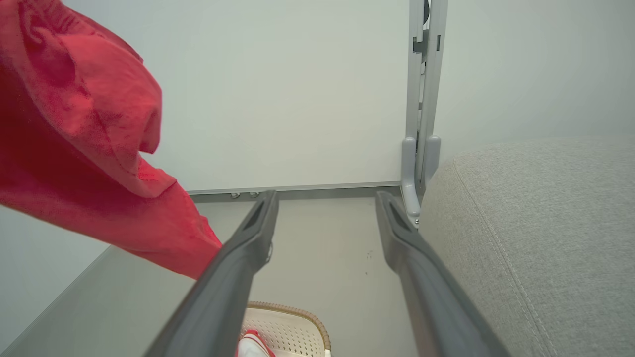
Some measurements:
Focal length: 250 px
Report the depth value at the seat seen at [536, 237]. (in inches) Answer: approximately 10.1 in
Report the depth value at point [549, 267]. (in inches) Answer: approximately 9.0 in
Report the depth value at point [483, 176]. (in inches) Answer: approximately 14.3 in
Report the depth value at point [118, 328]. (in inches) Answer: approximately 24.6 in
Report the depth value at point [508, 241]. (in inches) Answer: approximately 10.7 in
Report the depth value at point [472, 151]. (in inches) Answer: approximately 17.1 in
